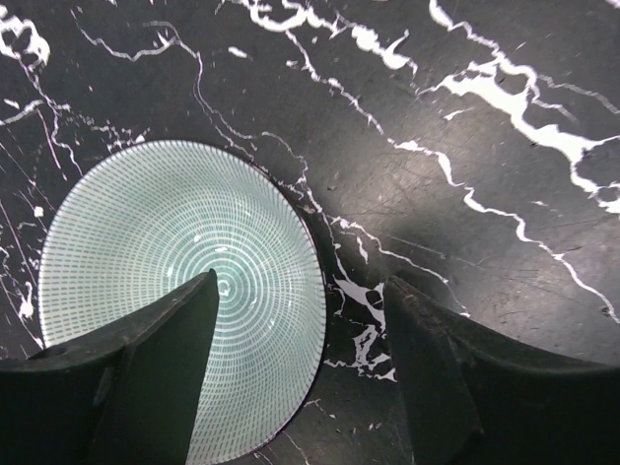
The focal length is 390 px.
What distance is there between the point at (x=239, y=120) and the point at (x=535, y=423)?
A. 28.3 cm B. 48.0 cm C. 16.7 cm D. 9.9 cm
C
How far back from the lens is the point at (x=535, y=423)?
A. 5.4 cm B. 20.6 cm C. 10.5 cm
A
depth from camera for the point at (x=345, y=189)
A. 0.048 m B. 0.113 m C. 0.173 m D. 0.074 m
C
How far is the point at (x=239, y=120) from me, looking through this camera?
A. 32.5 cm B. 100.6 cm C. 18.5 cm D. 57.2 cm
C
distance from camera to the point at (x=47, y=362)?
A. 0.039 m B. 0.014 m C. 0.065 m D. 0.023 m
C
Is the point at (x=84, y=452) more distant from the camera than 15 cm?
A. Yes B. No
B
